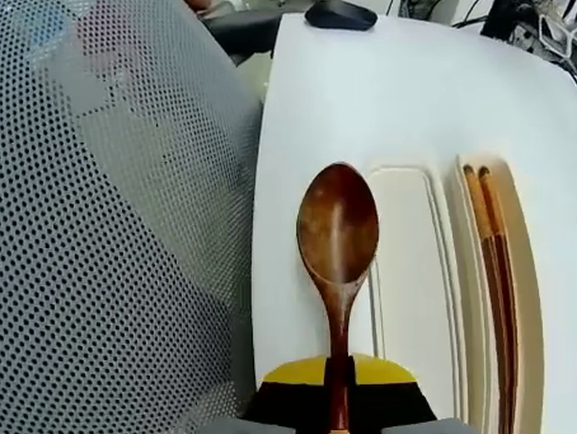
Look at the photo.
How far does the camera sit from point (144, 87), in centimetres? 12.6 centimetres
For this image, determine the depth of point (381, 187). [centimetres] 19.0 centimetres
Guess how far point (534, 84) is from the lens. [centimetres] 24.8 centimetres
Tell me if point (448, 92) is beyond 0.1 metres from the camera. yes
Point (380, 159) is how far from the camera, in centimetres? 20.2 centimetres
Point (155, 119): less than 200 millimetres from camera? yes
